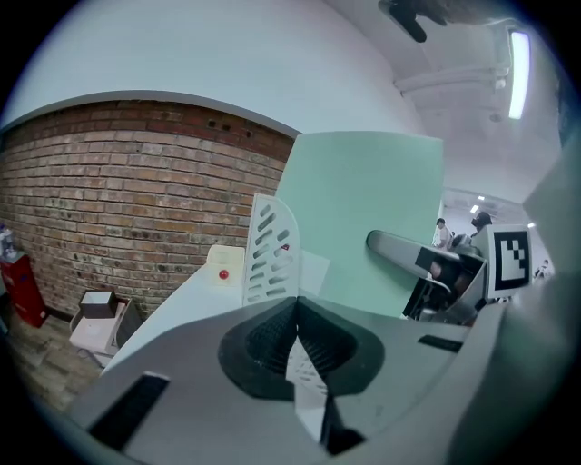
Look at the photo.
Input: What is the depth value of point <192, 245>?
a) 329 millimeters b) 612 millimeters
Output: b) 612 millimeters
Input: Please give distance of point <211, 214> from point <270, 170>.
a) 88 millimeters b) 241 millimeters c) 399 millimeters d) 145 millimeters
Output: c) 399 millimeters
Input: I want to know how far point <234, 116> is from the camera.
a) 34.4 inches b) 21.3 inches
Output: b) 21.3 inches
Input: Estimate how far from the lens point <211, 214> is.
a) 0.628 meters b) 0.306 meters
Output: a) 0.628 meters
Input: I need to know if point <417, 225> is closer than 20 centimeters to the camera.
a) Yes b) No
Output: a) Yes
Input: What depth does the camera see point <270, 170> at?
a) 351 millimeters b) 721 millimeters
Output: b) 721 millimeters
